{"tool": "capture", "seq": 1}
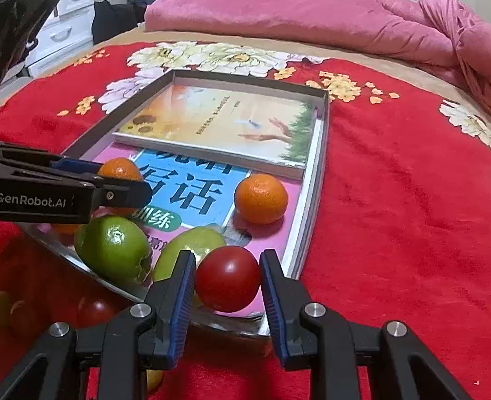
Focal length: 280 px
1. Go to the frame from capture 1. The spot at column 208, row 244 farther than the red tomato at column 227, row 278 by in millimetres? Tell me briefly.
43 millimeters farther.
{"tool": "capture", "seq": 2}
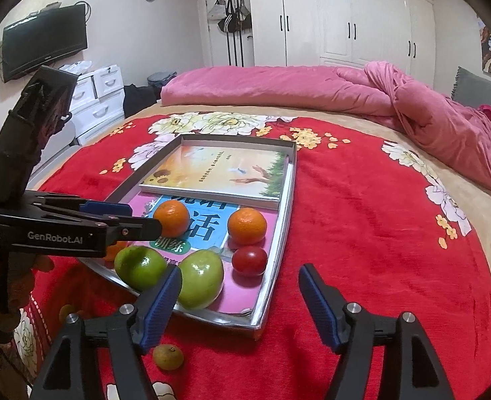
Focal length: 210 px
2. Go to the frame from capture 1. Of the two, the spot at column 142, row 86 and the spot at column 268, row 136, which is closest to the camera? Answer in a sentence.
The spot at column 268, row 136 is closest.
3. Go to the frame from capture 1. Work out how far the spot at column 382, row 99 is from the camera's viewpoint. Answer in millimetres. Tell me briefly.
Roughly 336 millimeters.
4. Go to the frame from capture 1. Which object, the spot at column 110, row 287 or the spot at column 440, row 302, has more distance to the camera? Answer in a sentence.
The farther one is the spot at column 440, row 302.
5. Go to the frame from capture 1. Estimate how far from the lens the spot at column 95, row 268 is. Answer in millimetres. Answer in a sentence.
I'd say 141 millimeters.
